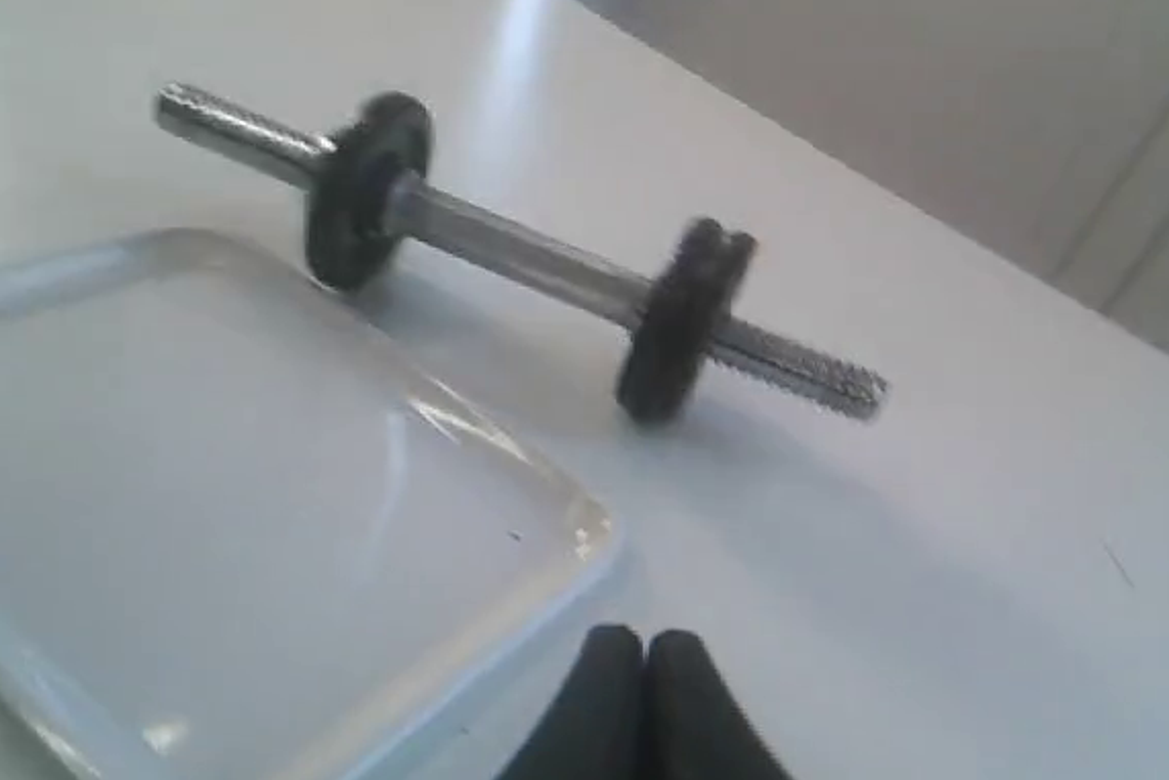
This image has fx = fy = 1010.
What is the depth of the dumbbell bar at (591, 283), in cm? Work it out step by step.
Actual size ≈ 33.0 cm
Edge pixels: (158, 95), (877, 408)
Apparent size = √((877 - 158)² + (408 - 95)²) = 784 px
Depth = focal length · actual size / apparent size = 1010 · 33.0 / 784 = 42.5 cm
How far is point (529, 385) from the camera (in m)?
0.427
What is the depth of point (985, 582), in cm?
39.8
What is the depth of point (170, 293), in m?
0.413
